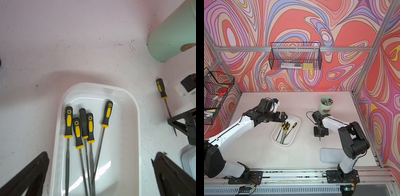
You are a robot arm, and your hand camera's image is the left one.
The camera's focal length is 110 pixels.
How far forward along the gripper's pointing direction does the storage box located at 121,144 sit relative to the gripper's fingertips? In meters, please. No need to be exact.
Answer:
0.13 meters
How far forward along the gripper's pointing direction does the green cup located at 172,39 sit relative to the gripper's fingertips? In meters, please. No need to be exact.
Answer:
0.27 meters
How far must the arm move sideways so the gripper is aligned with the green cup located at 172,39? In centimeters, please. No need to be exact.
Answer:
19 centimeters to the right
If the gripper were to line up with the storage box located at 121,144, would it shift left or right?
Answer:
right
